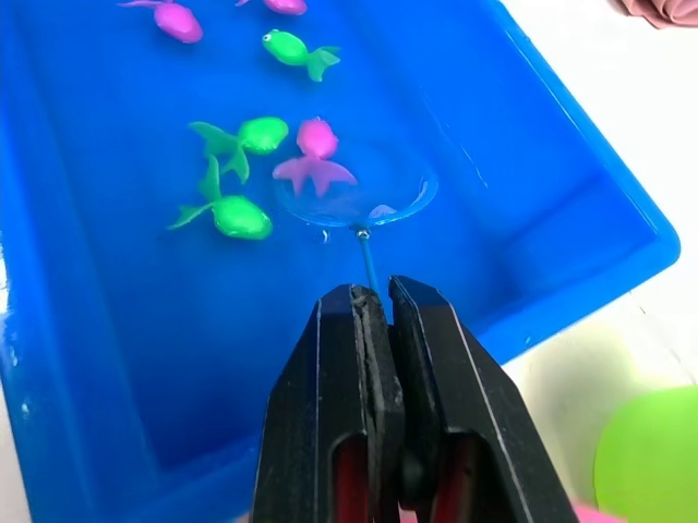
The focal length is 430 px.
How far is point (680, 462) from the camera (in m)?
0.166
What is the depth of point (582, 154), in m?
0.172
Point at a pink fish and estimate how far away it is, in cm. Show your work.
Location: (316, 141)
Edge pixels: (273, 178), (335, 150)
Apparent span = √((335 - 273)² + (178 - 150)²) = 68 px
Actual span ≈ 3.1 cm
Distance from the camera = focal length · actual span / apparent span = 430 · 3.1 / 68 = 19.6 cm
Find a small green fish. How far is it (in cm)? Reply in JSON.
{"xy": [238, 218], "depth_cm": 16.4}
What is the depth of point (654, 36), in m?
0.399
